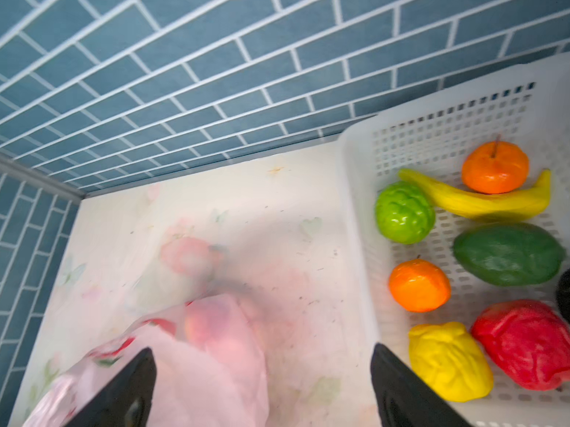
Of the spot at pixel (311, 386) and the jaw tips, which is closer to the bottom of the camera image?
The spot at pixel (311, 386) is nearer the bottom of the camera image than the jaw tips.
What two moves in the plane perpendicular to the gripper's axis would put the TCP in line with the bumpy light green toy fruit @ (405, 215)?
The gripper should go 17.9 centimeters right and 4.5 centimeters down.
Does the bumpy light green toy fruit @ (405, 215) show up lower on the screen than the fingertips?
No.
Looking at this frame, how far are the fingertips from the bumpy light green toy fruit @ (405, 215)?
27.4 centimeters away.
